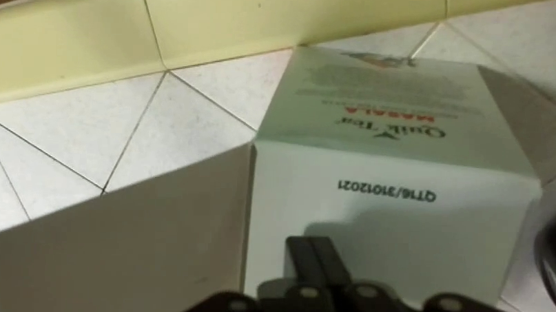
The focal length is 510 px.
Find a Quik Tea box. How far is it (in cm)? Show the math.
Location: (392, 157)
Edge pixels: (255, 167), (540, 190)
Apparent size = √((540 − 255)² + (190 − 167)²) = 286 px
Physical size ≈ 9.1 cm
Depth = focal length × physical size ÷ apparent size = 510 × 9.1 ÷ 286 = 16.2 cm
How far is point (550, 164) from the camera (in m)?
0.282
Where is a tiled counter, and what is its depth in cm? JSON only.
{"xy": [196, 122], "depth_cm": 32.2}
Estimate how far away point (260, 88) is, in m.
0.300
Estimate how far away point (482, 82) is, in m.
0.239
